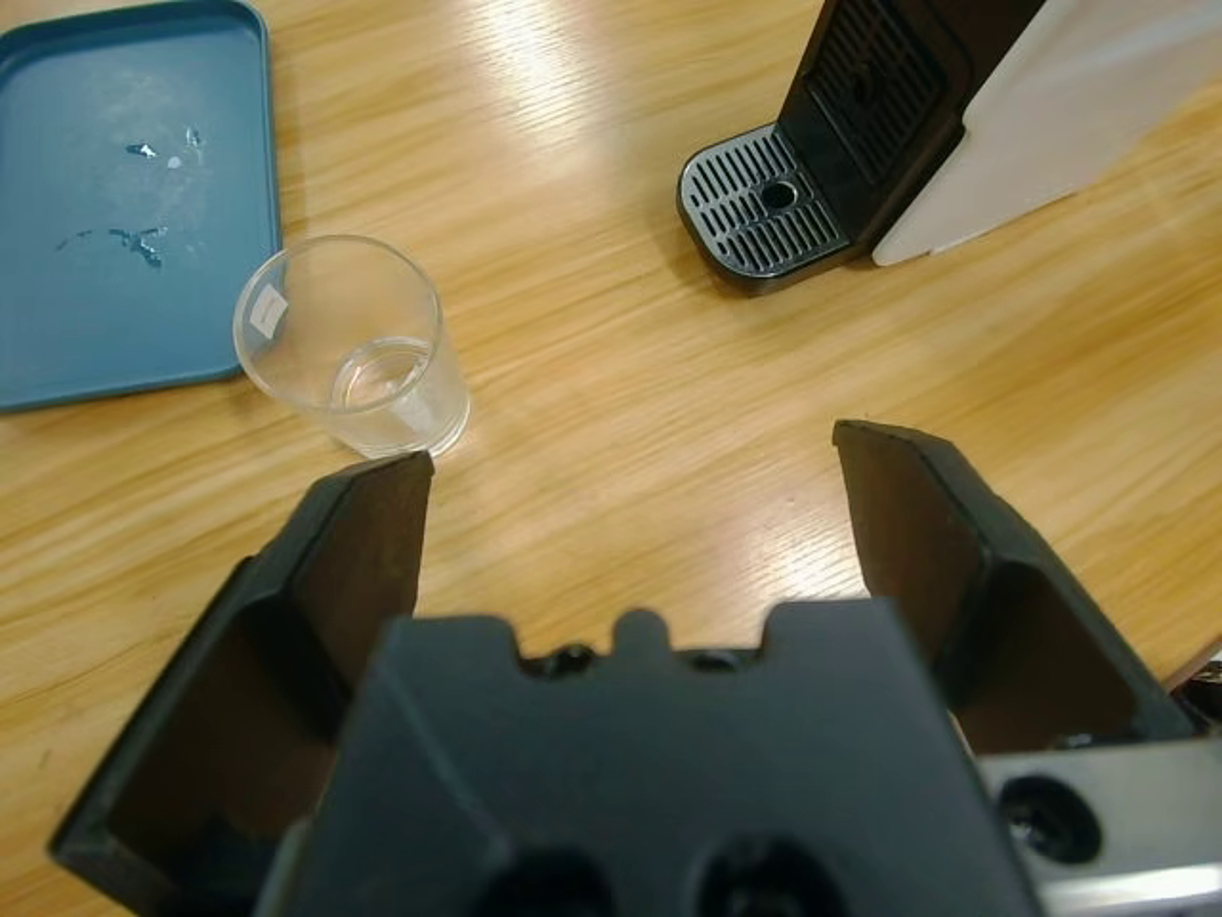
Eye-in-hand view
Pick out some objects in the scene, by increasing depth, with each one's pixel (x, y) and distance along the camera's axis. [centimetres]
1. clear glass cup: [344, 331], 28.6 cm
2. blue tray: [138, 184], 29.3 cm

